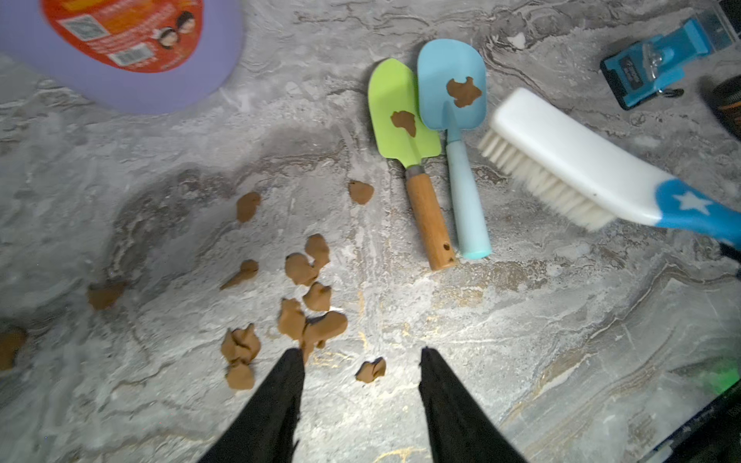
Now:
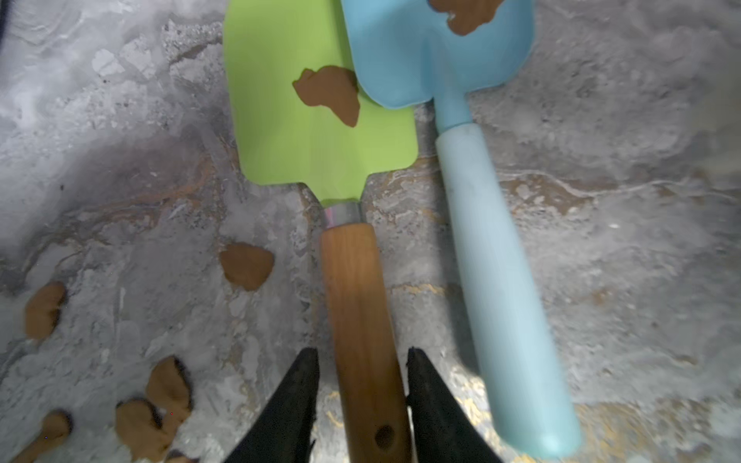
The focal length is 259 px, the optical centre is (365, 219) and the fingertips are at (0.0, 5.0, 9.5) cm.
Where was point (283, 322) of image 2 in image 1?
[376, 220]
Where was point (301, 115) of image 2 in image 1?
[393, 130]
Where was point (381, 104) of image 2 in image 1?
[427, 127]
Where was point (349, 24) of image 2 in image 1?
[416, 95]
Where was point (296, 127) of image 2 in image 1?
[392, 133]
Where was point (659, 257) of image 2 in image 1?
[529, 204]
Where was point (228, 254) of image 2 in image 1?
[353, 186]
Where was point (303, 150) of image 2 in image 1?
[395, 144]
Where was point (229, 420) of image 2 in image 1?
[346, 267]
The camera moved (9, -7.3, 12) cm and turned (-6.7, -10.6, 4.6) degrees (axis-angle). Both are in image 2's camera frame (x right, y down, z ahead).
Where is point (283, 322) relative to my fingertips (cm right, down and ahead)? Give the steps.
In image 1: (376, 220)
Lens distortion: small
Corrected for the turn = (376, 220) rotated by (6.7, 10.6, -4.6) degrees = (424, 186)
Parallax in x = 424 − 283 = 141 px
Pixels from centre = 424 − 365 = 59 px
Depth = (focal length × move right − pixels from centre × move ahead) ÷ parallax = (259 × 9 − 59 × 12) ÷ 141 = (2331 − 708) ÷ 141 = 1623 ÷ 141 = 11.5 cm
Right of the camera ≈ -3.6 cm
Down from the camera ≈ 4.3 cm
From the fingertips = (right, down, depth) − fingertips = (-3.6, 4.3, 11.5) − (0.0, 5.0, 9.5) = (-3.6, -0.7, 2.0) cm
Between the fingers? no
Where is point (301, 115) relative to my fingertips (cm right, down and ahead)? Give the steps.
In image 1: (393, 130)
Lens distortion: small
Corrected for the turn = (393, 130) rotated by (6.7, 10.6, -4.6) degrees = (436, 86)
Parallax in x = 436 − 301 = 135 px
Pixels from centre = 436 − 365 = 71 px
Depth = (focal length × move right − pixels from centre × move ahead) ÷ parallax = (259 × 9 − 71 × 12) ÷ 135 = (2331 − 852) ÷ 135 = 1479 ÷ 135 = 11.0 cm
Right of the camera ≈ -2.7 cm
Down from the camera ≈ -4.1 cm
From the fingertips = (right, down, depth) − fingertips = (-2.7, -4.1, 11.0) − (0.0, 5.0, 9.5) = (-2.7, -9.1, 1.5) cm
Between the fingers? no
